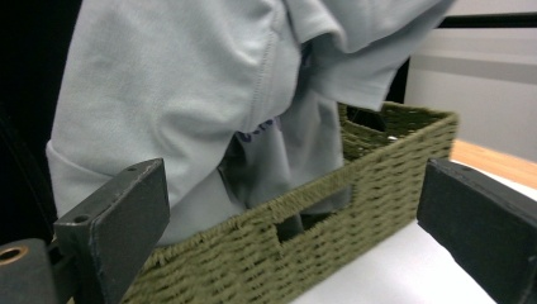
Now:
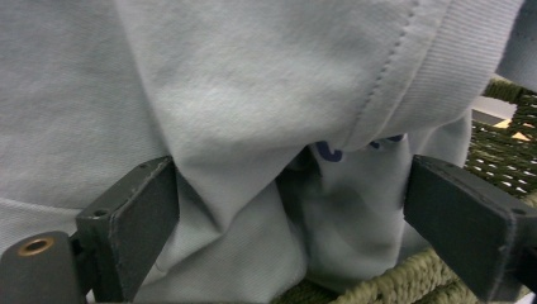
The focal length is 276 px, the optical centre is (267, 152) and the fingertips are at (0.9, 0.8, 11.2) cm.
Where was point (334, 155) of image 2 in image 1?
[248, 138]
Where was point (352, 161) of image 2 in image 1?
[257, 140]
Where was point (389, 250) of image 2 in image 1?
[286, 187]
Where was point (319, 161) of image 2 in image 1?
[242, 144]
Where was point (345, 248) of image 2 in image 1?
[264, 194]
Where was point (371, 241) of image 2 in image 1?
[276, 186]
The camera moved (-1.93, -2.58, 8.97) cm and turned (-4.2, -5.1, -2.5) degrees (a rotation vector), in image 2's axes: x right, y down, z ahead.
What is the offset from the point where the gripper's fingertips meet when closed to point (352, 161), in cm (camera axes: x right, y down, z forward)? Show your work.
Match in image 1: (257, 140)
Lens distortion: small
Without the rotation = (257, 140) rotated by (4.2, 5.1, 2.5) degrees = (283, 120)
Parallax in x = 283 - 352 = -69 px
Pixels from centre = 283 - 267 = 16 px
Depth = (focal length × move right - pixels from centre × move ahead) / parallax = (276 × (-1.93) - 16 × 8.97) / (-69) = (-532.68 - 143.52) / (-69) = -676.2 / (-69) = 9.8 cm
Right of the camera = (x - centre x) × depth / focal length = (352 - 267) × 9.8 / 276 = 3.0 cm
Down from the camera = (y - centre y) × depth / focal length = (161 - 152) × 9.8 / 276 = 0.3 cm
Offset = (right, down, depth) - fingertips = (3.0, 0.3, 9.8) - (0.9, 0.8, 11.2) = (2.1, -0.5, -1.4) cm
Would the fingertips close on that exact spot? maybe
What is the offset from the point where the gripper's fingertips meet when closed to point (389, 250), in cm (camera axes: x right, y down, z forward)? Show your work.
Match in image 1: (286, 187)
Lens distortion: small
Without the rotation = (286, 187) rotated by (4.2, 5.1, 2.5) degrees = (310, 168)
Parallax in y = 168 - 250 = -82 px
Pixels from centre = 168 - 152 = 16 px
Depth = (focal length × move down - pixels from centre × move ahead) / parallax = (276 × (-2.58) - 16 × 8.97) / (-82) = (-712.08 - 143.52) / (-82) = -855.6 / (-82) = 10.4 cm
Right of the camera = (x - centre x) × depth / focal length = (389 - 267) × 10.4 / 276 = 4.6 cm
Down from the camera = (y - centre y) × depth / focal length = (250 - 152) × 10.4 / 276 = 3.7 cm
Offset = (right, down, depth) - fingertips = (4.6, 3.7, 10.4) - (0.9, 0.8, 11.2) = (3.7, 2.9, -0.8) cm
Would the fingertips close on that exact spot? no
